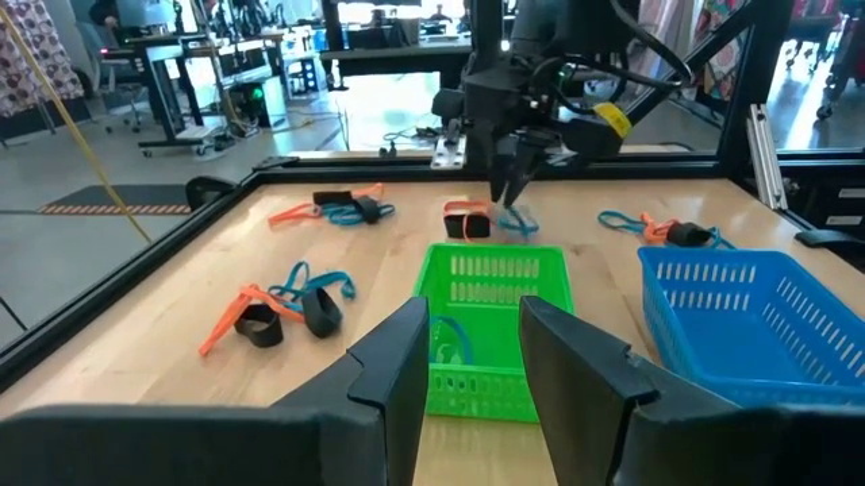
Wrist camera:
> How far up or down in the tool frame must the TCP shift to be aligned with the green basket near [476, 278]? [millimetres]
It's 102 mm down.
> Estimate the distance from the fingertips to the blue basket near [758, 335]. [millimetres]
The gap is 339 mm.
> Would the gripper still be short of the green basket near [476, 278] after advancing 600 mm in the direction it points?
no
